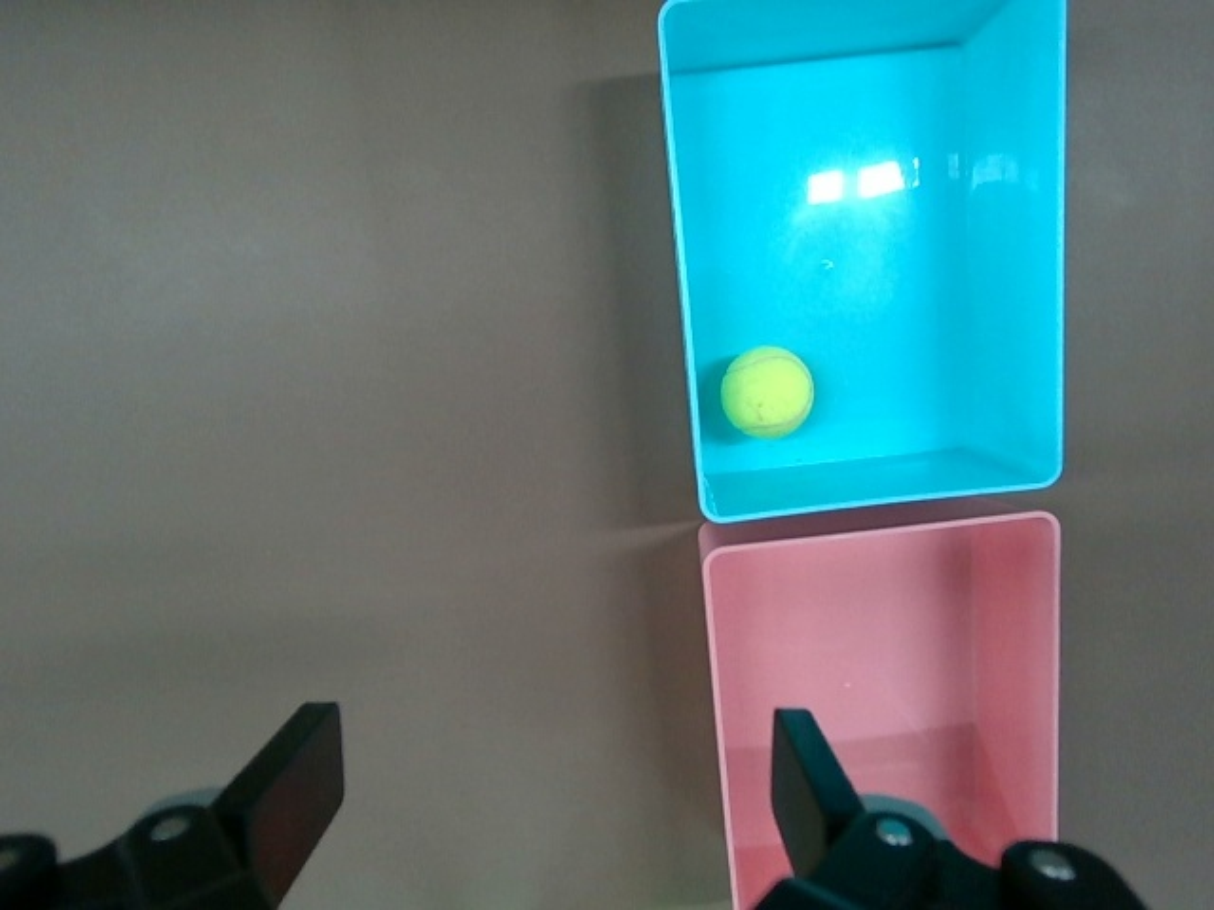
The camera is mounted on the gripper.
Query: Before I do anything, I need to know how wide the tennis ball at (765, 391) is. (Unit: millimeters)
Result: 65
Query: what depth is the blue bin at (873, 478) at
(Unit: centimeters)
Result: 50.9
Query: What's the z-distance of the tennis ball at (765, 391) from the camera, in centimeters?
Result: 51.0
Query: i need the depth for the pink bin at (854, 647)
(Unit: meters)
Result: 0.596
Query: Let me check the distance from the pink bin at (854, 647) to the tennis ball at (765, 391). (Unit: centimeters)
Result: 23.7
